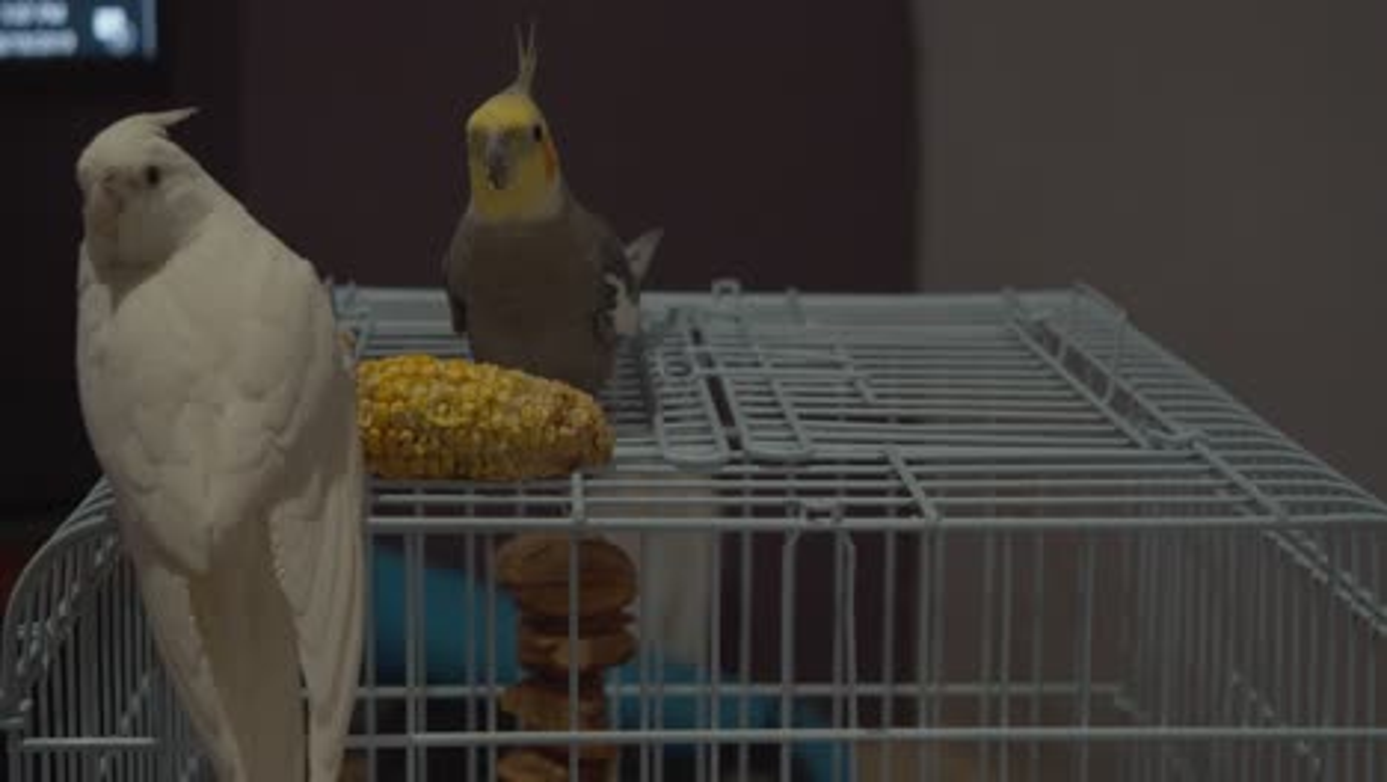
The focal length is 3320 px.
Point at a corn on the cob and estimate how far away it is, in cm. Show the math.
Position in the image: (475, 422)
Edge pixels: (360, 407), (611, 436)
Size in the image = √((611 - 360)² + (436 - 407)²) = 253 px
Real size ≈ 9.0 cm
Depth = focal length · real size / size in the image = 3320 · 9.0 / 253 = 118.1 cm
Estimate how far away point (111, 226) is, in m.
1.10
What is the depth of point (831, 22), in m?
1.71
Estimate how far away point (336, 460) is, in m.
1.09
